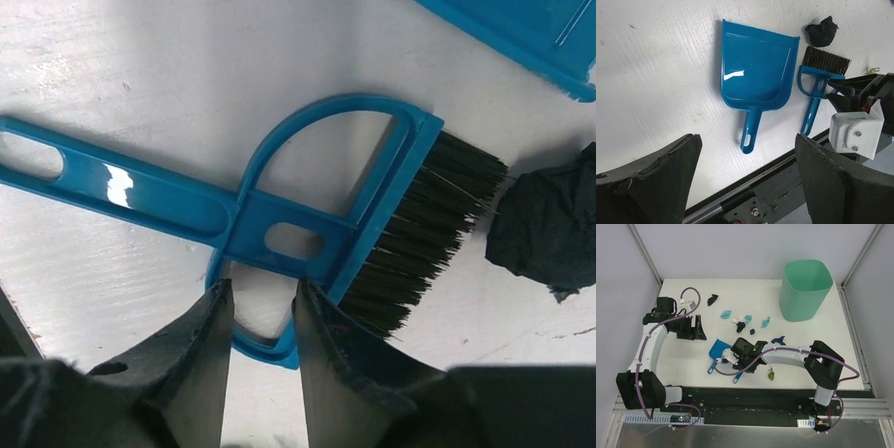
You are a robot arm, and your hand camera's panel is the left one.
* **the brush near (245, 209) observed depth:** 137 millimetres
* **sideways move to the brush near (245, 209):** Left: 5 millimetres
